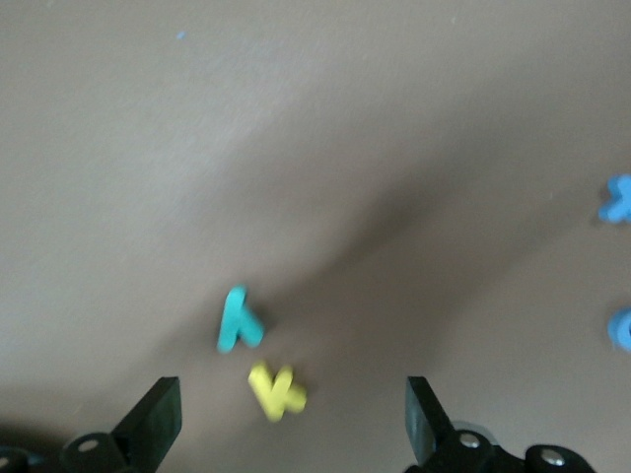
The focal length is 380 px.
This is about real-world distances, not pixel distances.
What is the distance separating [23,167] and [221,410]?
0.162m

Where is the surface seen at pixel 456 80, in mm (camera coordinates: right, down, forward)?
(69, -80, 188)

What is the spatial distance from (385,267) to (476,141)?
81mm

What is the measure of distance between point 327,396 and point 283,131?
14.9 cm

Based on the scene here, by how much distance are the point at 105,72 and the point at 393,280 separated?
0.175 metres

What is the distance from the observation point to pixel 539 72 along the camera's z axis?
0.626 feet

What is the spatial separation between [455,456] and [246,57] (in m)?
0.178

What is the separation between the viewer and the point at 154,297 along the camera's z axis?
20.0 cm

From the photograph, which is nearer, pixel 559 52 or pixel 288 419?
pixel 559 52

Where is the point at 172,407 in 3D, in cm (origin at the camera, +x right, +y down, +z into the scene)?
(-5.5, 6.2, 14.1)

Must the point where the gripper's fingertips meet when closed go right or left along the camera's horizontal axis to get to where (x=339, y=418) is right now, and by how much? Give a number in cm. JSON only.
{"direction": "right", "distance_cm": 2.3}

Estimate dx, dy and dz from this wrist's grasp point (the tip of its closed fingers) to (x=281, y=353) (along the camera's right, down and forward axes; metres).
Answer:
(-0.010, 0.000, 0.048)

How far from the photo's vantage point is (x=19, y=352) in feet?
0.659

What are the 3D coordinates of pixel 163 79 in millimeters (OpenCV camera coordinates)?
(-73, -76, 178)

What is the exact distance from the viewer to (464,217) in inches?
8.02

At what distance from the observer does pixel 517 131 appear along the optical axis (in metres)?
0.196

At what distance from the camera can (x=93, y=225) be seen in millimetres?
190

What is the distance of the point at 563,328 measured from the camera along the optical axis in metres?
0.223

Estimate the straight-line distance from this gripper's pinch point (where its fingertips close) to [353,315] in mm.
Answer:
59

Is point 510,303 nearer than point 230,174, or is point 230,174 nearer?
point 230,174

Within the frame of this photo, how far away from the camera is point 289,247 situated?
0.200m

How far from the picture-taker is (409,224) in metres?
0.202

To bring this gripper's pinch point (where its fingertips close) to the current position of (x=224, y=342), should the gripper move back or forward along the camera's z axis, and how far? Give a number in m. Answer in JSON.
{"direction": "forward", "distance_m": 0.040}

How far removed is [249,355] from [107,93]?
150 mm
